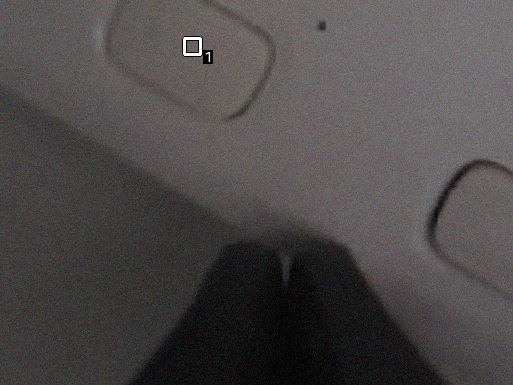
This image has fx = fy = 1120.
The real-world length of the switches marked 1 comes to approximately 0.019 meters.
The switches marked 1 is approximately 0.012 meters in width.
